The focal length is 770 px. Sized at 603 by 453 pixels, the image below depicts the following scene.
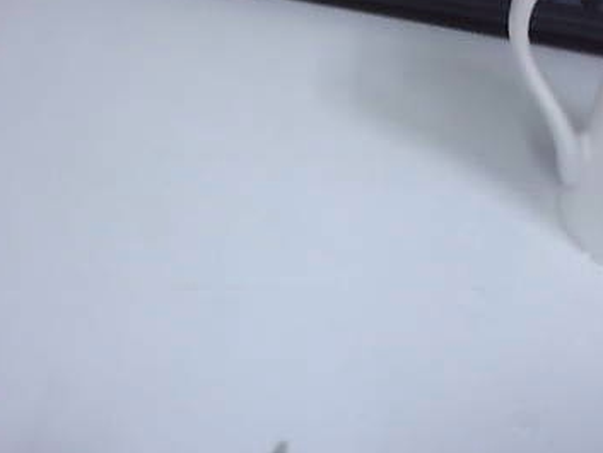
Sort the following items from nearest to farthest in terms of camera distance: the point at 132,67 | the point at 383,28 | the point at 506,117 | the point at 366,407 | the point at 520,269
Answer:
1. the point at 366,407
2. the point at 520,269
3. the point at 132,67
4. the point at 506,117
5. the point at 383,28

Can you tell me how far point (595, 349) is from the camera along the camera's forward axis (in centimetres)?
23.6

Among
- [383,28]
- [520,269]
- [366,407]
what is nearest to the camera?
[366,407]

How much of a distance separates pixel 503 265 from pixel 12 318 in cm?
15.1

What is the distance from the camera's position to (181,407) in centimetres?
19.5

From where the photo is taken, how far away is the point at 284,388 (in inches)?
8.03

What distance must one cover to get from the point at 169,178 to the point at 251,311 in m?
0.063

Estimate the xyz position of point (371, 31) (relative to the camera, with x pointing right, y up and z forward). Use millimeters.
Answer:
(34, 95, 372)

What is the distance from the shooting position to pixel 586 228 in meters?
0.271

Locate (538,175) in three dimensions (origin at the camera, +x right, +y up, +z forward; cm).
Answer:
(9.5, 2.0, 30.4)

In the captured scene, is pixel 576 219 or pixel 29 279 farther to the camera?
pixel 576 219

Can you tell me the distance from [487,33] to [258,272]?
0.223 meters

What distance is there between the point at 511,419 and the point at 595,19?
0.823 feet

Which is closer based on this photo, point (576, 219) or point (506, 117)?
point (576, 219)

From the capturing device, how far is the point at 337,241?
25.2 centimetres

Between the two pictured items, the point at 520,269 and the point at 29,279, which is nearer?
the point at 29,279

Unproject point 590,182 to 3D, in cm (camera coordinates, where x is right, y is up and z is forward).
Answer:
(10.0, 1.5, 26.4)

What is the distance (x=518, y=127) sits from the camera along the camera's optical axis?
0.329 meters

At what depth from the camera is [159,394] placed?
197 mm

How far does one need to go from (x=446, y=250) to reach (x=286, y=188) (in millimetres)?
59

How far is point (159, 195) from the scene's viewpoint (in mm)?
253

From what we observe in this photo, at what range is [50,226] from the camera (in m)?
0.234

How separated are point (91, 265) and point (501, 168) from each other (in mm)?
163
